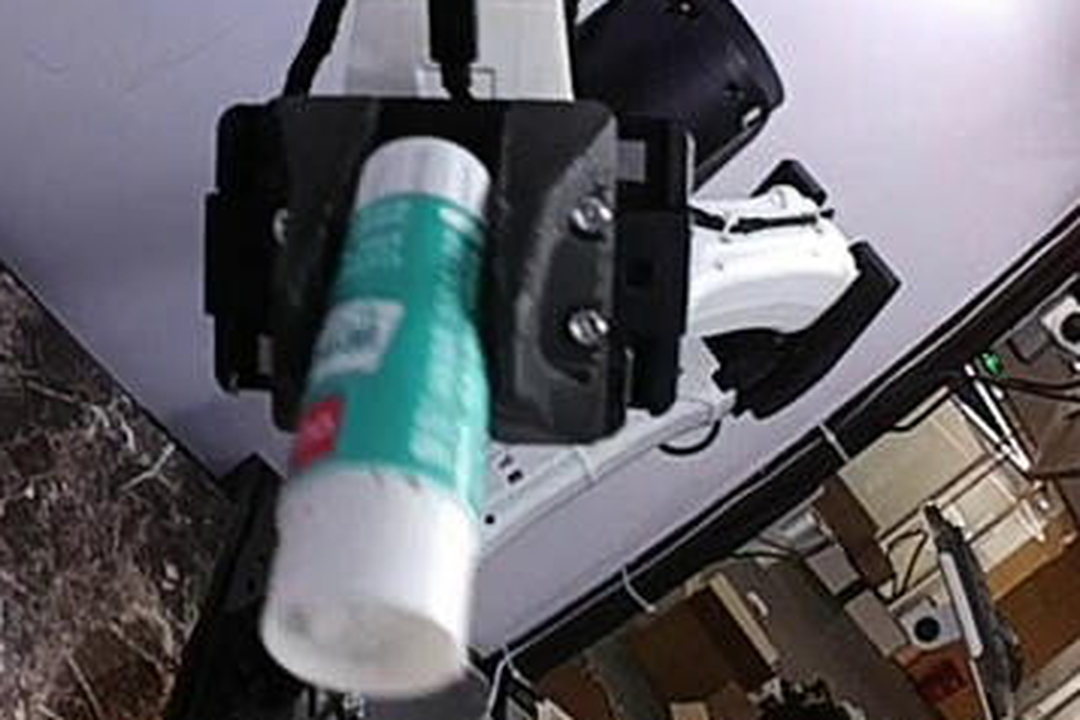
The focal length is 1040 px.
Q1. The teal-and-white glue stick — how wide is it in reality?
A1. 21 mm

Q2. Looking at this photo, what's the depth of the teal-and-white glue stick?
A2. 98 mm

